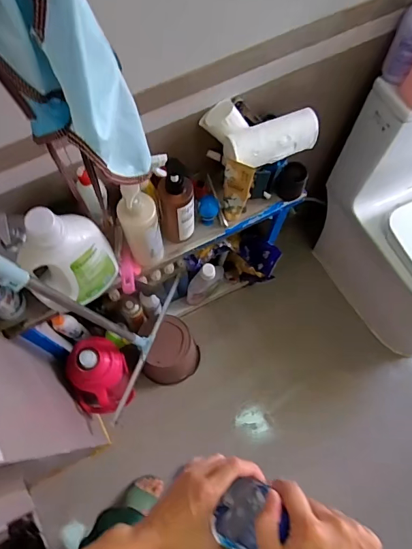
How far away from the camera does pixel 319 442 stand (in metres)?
1.68

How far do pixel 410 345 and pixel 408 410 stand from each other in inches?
11.39

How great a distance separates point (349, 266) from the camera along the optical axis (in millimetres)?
1489

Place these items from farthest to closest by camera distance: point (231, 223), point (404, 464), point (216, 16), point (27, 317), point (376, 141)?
point (404, 464), point (376, 141), point (231, 223), point (27, 317), point (216, 16)

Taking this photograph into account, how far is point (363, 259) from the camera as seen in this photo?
1.45 meters

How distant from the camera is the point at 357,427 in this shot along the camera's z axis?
5.318 ft

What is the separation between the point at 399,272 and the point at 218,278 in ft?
1.69

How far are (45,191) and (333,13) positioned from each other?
1.959 feet

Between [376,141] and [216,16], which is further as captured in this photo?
[376,141]

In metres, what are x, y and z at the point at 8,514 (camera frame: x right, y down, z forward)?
(-0.602, 0.732, 1.143)

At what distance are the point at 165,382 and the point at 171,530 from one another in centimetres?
96.0

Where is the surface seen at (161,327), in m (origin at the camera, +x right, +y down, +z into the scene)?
(-0.132, 0.163, 1.186)

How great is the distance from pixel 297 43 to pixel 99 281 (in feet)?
1.85

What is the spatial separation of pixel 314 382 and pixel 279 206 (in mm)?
1002

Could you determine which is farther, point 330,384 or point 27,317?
point 330,384

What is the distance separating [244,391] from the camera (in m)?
1.73

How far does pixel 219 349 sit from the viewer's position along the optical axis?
167.5 centimetres

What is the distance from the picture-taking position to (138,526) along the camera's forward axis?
366mm

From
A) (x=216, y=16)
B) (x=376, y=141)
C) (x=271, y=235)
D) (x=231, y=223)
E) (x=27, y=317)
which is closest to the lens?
(x=216, y=16)

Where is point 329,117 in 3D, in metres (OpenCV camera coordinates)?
(0.310, -0.387, 1.064)

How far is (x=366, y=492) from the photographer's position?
1573mm

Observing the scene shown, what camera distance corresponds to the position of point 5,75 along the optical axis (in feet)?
1.08

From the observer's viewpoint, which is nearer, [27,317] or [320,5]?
[320,5]
